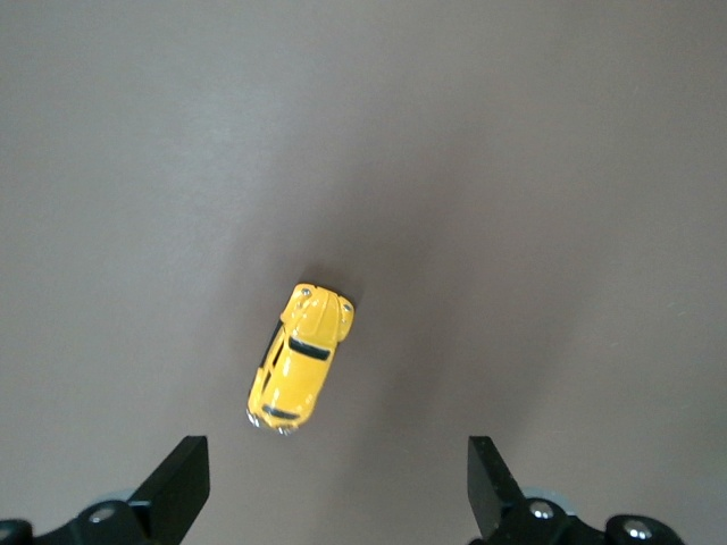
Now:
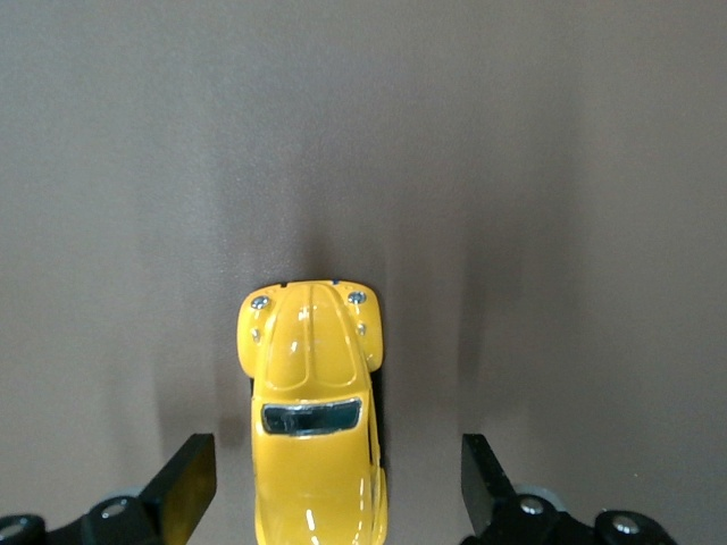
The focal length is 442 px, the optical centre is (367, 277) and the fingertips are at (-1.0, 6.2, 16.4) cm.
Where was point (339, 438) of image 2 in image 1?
[316, 363]
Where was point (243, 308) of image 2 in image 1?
[296, 290]
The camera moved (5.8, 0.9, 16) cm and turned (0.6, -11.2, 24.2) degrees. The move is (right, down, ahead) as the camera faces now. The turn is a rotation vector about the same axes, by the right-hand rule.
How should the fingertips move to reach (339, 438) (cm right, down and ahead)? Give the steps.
Match in image 1: (316, 363)
Lens distortion: small
Without the rotation = (316, 363) rotated by (-0.6, 11.2, -24.2) degrees = (441, 363)
Disparity in x = 441 - 339 = 102 px
Pixels from centre = 441 - 367 = 74 px
Depth = (focal length * move right - pixels from centre * move ahead) / disparity = (442 * 5.8 - 74 * 16) / 102 = (2563.6 - 1184) / 102 = 1379.6 / 102 = 13.5 cm
Right of the camera = (x - centre x) * depth / focal length = (339 - 367) * 13.5 / 442 = -0.9 cm
Down from the camera = (y - centre y) * depth / focal length = (438 - 277) * 13.5 / 442 = 4.9 cm
Offset = (right, down, depth) - fingertips = (-0.9, 4.9, 13.5) - (-1.0, 6.2, 16.4) = (0.1, -1.3, -2.9) cm
Would the fingertips close on that exact spot? maybe
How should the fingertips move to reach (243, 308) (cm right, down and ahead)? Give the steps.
Match in image 1: (296, 290)
Lens distortion: small
Without the rotation = (296, 290) rotated by (-0.6, 11.2, -24.2) degrees = (393, 304)
Disparity in x = 393 - 243 = 150 px
Pixels from centre = 393 - 367 = 26 px
Depth = (focal length * move right - pixels from centre * move ahead) / disparity = (442 * 5.8 - 26 * 16) / 150 = (2563.6 - 416) / 150 = 2147.6 / 150 = 14.3 cm
Right of the camera = (x - centre x) * depth / focal length = (243 - 367) * 14.3 / 442 = -4.0 cm
Down from the camera = (y - centre y) * depth / focal length = (308 - 277) * 14.3 / 442 = 1.0 cm
Offset = (right, down, depth) - fingertips = (-4.0, 1.0, 14.3) - (-1.0, 6.2, 16.4) = (-3.0, -5.2, -2.1) cm
Would the fingertips close on that exact spot? no
